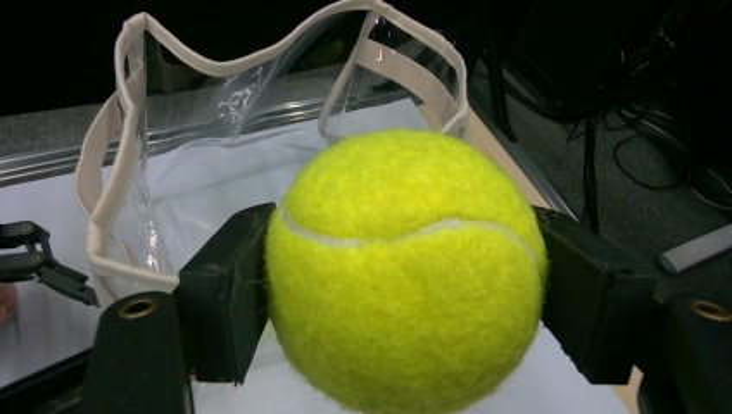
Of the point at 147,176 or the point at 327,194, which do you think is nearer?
the point at 327,194

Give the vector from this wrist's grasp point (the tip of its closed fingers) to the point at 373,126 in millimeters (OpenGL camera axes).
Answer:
(2, 112, -385)

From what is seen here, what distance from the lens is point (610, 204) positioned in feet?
4.271

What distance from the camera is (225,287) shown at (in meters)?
0.065

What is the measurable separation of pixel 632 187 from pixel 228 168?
57.41 inches

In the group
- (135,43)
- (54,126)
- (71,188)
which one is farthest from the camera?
(54,126)

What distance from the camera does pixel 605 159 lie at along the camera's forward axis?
141.4 cm

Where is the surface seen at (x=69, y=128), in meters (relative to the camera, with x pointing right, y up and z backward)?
(-1.009, 0.267, -1.272)

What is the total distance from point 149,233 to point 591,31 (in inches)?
58.66

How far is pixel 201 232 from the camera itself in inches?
15.25

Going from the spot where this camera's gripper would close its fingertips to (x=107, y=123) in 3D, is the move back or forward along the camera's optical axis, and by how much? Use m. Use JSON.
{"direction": "forward", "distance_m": 0.130}

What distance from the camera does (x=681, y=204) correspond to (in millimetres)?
1332

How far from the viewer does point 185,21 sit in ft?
3.827

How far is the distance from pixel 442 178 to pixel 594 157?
1.605m

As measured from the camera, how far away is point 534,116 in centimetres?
150.9

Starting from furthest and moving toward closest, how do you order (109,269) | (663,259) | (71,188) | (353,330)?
1. (663,259)
2. (71,188)
3. (109,269)
4. (353,330)

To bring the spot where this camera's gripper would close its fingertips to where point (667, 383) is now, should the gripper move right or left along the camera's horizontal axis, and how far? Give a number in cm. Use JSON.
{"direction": "right", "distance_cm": 4.0}

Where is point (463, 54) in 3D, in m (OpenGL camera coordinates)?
(0.379, 0.588, -1.444)

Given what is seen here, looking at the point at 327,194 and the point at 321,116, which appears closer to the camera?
the point at 327,194

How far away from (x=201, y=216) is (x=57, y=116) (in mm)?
1309

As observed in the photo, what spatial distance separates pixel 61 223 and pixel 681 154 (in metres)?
1.895

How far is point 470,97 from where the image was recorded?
151.6cm

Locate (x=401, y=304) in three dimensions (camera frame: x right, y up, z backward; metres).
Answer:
(0.006, -0.017, -0.064)

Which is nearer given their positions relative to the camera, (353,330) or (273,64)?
(353,330)

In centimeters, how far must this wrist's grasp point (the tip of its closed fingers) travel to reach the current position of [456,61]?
22.4

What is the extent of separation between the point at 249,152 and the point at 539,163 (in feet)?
3.991

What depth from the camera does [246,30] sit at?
1.240 metres
